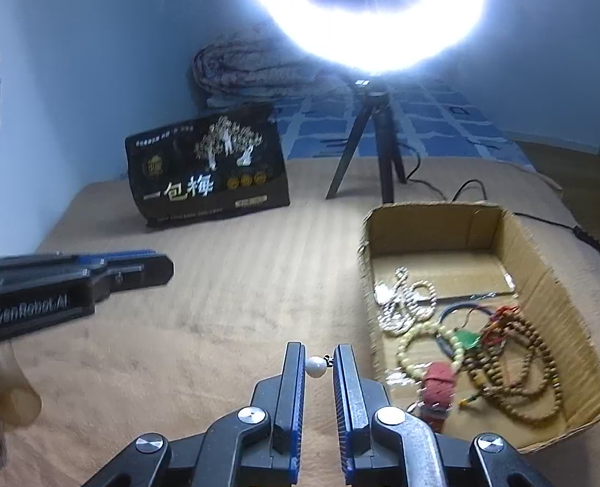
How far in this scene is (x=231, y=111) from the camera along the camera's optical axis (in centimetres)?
42.2

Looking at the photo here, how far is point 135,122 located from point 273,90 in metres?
0.501

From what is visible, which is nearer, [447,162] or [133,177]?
[133,177]

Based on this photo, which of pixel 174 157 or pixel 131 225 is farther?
pixel 131 225

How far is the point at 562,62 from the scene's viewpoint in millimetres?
1137

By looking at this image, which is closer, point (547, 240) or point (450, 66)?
point (547, 240)

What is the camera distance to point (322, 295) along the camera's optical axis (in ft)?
1.112

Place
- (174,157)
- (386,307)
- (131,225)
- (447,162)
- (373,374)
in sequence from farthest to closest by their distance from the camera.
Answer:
(447,162)
(131,225)
(174,157)
(386,307)
(373,374)

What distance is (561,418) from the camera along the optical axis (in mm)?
177

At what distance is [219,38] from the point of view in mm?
975

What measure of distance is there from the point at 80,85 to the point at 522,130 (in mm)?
1983

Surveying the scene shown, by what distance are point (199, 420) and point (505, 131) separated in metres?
1.919

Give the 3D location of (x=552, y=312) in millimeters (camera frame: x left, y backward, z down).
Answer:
(-227, -228, 59)

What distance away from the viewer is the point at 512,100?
138.1 centimetres

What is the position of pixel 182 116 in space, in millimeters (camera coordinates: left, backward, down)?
(423, -1077, -462)

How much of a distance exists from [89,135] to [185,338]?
64.1 cm

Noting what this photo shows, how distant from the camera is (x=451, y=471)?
5.9 centimetres

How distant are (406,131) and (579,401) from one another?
69.5 cm

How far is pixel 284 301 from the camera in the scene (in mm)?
340

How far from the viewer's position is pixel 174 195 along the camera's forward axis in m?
0.454

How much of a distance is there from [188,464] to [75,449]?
0.925ft

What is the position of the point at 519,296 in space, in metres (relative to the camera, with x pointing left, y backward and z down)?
(-0.227, -0.284, 0.052)

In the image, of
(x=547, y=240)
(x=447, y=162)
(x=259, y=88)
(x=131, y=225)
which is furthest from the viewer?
(x=259, y=88)
